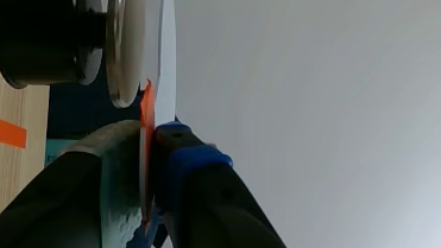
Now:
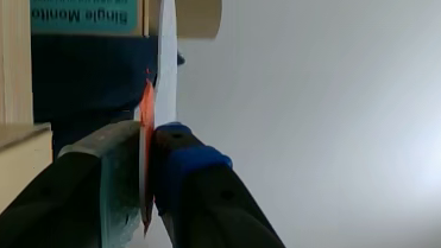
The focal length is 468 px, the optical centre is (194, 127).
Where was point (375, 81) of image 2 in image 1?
[372, 230]
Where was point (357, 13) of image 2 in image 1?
[347, 166]
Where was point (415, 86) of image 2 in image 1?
[412, 234]
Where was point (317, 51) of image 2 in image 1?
[313, 201]
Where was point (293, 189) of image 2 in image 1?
out of view
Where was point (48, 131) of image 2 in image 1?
out of view
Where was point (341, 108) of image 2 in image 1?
out of view
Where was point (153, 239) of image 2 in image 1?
out of view
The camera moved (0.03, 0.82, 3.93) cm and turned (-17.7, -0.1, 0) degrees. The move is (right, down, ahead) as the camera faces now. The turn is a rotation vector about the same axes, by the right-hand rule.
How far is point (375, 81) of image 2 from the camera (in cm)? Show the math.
In image 1: (372, 230)
Lens distortion: small
Corrected for the turn = (372, 230) rotated by (17.7, 0.1, 0) degrees = (370, 84)
Parallax in x = 370 − 375 = -5 px, too small to triangulate
Depth by eye ≈ 131.7 cm
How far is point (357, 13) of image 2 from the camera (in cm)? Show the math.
In image 1: (347, 166)
Lens distortion: small
Corrected for the turn = (347, 166) rotated by (17.7, 0.1, 0) degrees = (351, 19)
Parallax in x = 351 − 357 = -6 px, too small to triangulate
Depth by eye ≈ 111.2 cm
